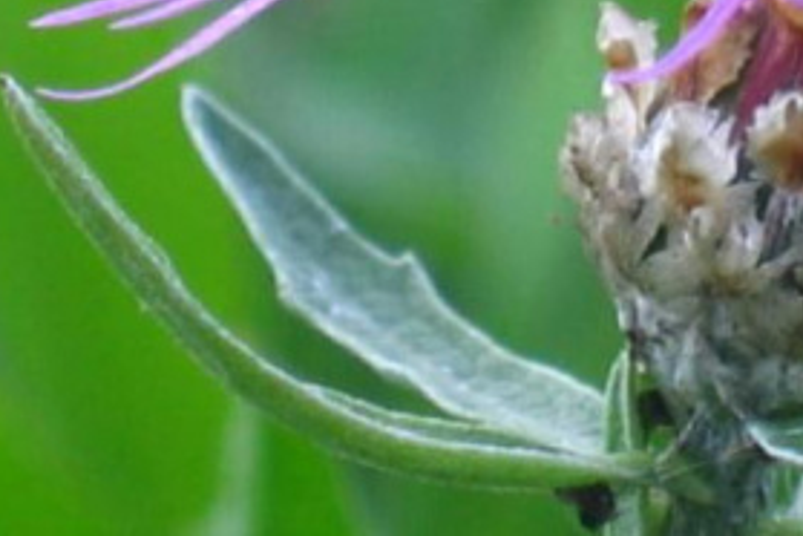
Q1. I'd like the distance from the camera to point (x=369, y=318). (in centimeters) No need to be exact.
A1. Depth: 13 centimeters.

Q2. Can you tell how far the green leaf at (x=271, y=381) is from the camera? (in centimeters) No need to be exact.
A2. Approximately 11 centimeters.

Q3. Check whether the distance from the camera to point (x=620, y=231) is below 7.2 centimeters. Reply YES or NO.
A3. NO

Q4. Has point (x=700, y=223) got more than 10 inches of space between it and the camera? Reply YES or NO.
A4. NO

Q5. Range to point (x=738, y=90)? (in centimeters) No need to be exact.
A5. I'd estimate 12 centimeters.

